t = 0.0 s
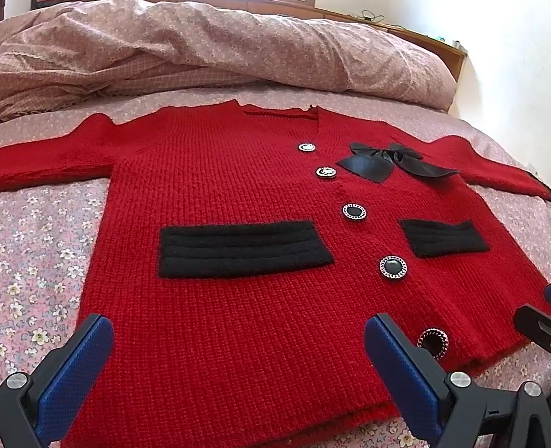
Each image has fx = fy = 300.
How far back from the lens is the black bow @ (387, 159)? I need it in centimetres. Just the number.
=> 36.8
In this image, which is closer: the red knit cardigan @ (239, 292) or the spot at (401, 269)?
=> red knit cardigan @ (239, 292)
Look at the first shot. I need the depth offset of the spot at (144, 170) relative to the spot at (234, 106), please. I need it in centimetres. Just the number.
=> -17.8
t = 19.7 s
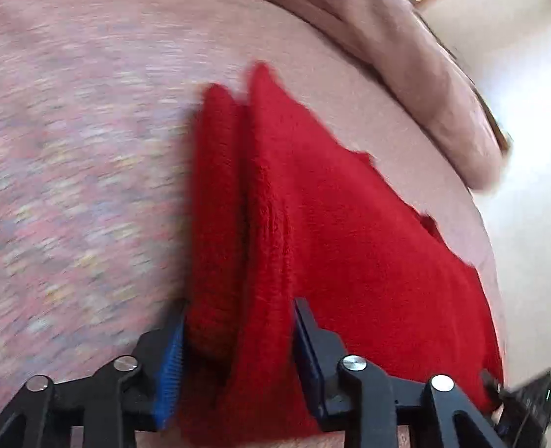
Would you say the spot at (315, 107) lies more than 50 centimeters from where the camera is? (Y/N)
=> N
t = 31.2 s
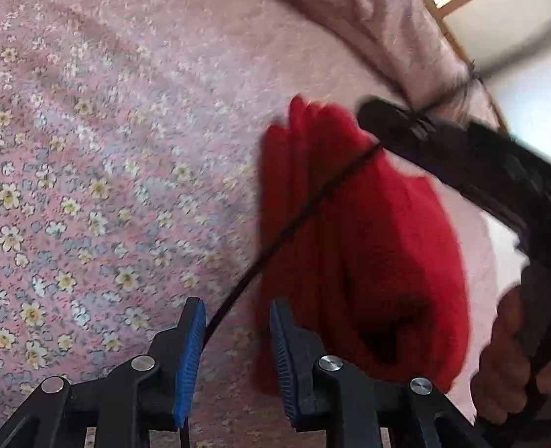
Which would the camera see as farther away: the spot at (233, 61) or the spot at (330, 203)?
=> spot at (233, 61)
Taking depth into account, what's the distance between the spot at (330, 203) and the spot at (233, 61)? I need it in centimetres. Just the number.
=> 15.9
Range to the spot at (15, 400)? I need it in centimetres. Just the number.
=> 7.0
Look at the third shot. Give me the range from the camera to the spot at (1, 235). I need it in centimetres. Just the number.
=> 8.5
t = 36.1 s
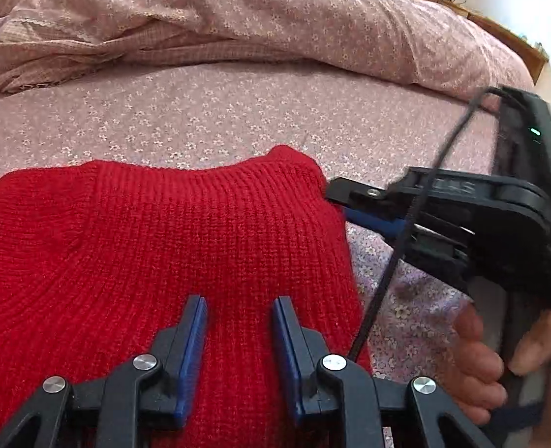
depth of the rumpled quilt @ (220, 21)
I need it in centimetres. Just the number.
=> 36.1
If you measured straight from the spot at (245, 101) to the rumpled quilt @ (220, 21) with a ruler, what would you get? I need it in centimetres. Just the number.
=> 14.3
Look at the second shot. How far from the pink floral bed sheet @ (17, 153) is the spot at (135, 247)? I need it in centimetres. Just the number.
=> 7.5
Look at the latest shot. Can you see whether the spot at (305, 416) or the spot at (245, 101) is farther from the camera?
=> spot at (245, 101)
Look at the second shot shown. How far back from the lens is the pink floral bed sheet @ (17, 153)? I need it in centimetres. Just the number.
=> 9.9
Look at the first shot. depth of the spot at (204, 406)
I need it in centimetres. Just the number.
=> 11.9
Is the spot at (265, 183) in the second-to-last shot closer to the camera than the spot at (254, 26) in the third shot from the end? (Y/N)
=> Y
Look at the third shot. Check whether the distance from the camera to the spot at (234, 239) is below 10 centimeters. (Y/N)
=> N
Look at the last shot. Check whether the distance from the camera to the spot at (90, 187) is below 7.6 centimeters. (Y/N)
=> N
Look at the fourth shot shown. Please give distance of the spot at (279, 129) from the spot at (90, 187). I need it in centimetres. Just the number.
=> 23.1
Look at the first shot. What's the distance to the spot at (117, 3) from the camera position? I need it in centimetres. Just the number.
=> 45.8
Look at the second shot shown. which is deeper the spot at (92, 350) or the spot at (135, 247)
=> spot at (135, 247)
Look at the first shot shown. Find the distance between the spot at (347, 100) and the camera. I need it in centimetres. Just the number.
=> 62.0
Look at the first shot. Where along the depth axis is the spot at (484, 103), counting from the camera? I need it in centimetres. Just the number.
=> 149.5
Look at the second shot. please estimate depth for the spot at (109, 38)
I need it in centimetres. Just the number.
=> 16.6
